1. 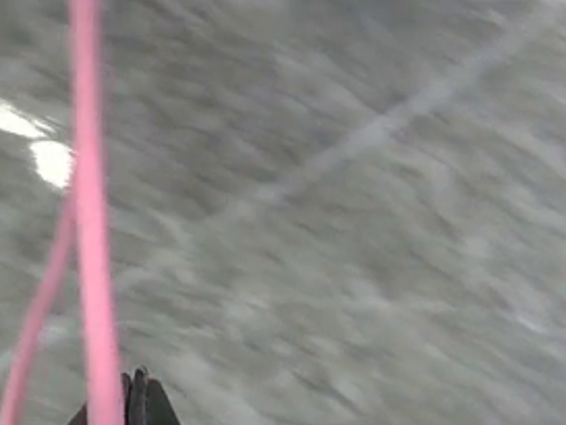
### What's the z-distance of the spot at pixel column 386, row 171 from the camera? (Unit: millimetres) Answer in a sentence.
That's 382 mm.

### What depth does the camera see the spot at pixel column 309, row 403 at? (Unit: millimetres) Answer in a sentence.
That's 359 mm.

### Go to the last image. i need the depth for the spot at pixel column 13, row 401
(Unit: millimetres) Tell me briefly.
Estimated at 327 mm.

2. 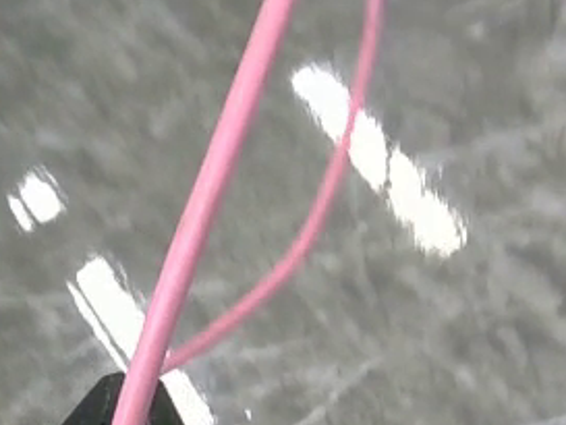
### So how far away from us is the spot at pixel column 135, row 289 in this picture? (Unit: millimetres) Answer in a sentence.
It's about 332 mm away.

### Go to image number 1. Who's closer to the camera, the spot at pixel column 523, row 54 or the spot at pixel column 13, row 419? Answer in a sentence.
That would be the spot at pixel column 13, row 419.

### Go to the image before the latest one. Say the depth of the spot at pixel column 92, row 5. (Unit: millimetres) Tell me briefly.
Approximately 358 mm.

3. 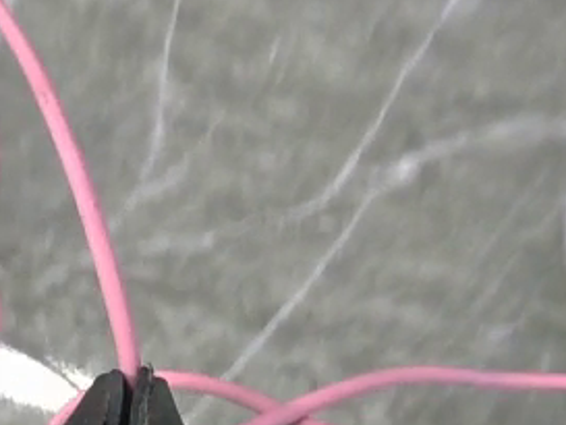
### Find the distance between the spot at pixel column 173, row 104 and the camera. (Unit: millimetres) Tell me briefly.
Around 487 mm.

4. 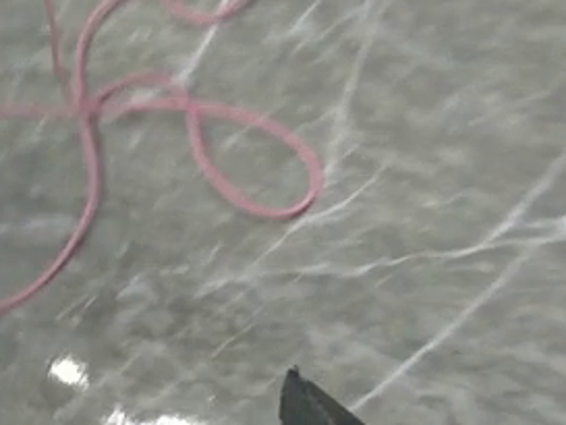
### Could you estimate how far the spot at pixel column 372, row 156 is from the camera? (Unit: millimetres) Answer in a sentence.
The camera is 524 mm from the spot at pixel column 372, row 156.

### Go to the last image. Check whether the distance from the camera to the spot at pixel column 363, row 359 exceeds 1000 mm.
no

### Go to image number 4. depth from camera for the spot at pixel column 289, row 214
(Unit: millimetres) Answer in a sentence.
That's 509 mm.

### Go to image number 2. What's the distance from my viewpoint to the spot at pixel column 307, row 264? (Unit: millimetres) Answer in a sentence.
The depth is 324 mm.

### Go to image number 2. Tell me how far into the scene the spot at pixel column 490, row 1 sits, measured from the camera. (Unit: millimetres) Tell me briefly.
Roughly 335 mm.

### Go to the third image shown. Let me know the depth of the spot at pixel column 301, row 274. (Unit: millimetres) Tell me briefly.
Maybe 447 mm.

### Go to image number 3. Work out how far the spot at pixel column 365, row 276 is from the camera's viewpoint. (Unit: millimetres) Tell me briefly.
Approximately 448 mm.

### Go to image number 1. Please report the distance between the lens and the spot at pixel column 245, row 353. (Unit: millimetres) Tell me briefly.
Around 355 mm.

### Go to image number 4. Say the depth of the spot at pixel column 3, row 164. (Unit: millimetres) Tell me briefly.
Maybe 552 mm.

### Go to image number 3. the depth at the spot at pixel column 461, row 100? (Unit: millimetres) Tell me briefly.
Somewhere near 494 mm.

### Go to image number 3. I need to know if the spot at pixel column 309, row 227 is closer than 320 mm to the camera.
no

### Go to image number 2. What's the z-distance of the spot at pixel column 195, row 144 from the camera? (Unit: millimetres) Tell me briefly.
About 341 mm from the camera.

